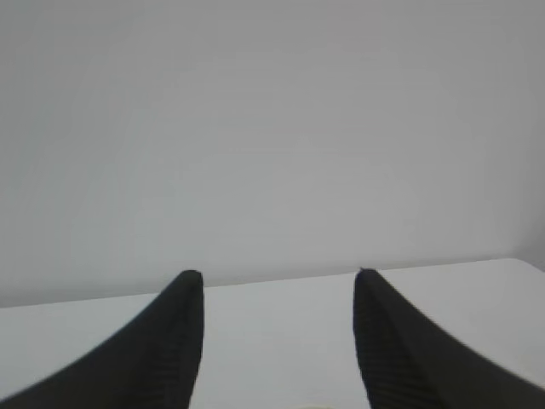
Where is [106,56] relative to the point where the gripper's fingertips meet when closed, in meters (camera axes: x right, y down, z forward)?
(-0.160, -0.159, 0.280)

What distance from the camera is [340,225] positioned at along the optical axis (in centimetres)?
61.6

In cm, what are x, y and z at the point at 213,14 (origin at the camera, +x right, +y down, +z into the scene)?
(-5.9, -17.4, 41.7)

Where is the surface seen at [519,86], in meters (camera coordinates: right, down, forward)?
(0.364, -0.153, 0.622)

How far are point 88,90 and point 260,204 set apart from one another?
24.1 centimetres

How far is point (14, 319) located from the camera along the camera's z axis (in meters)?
0.420

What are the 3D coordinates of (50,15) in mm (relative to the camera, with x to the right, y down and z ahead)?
(-194, -153, 370)

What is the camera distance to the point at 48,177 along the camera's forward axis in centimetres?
43.1

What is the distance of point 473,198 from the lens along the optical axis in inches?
27.53

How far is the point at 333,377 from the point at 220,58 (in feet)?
1.151

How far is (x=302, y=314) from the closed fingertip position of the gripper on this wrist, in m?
0.424

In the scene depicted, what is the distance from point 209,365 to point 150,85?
285mm

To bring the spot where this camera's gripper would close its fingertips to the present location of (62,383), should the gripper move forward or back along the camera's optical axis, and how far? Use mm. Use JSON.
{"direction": "back", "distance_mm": 53}

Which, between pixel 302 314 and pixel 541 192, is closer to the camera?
pixel 302 314

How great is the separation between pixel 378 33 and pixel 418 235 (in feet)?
1.133

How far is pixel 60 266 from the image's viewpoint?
478mm

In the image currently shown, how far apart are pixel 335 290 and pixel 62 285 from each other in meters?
0.349

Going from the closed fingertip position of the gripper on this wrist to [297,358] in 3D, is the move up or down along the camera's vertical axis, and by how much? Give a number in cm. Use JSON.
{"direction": "down", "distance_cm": 14.8}

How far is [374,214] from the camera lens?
2.072ft

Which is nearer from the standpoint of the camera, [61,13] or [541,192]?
[61,13]

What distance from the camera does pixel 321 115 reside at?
1.696 feet

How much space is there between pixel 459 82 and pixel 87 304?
54.4 cm

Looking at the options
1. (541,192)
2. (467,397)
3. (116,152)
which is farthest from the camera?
(541,192)

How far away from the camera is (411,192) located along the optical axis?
64.0cm

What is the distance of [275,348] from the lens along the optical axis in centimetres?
45.7

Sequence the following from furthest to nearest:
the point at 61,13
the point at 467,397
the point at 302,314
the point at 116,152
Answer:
the point at 302,314 > the point at 116,152 > the point at 61,13 > the point at 467,397
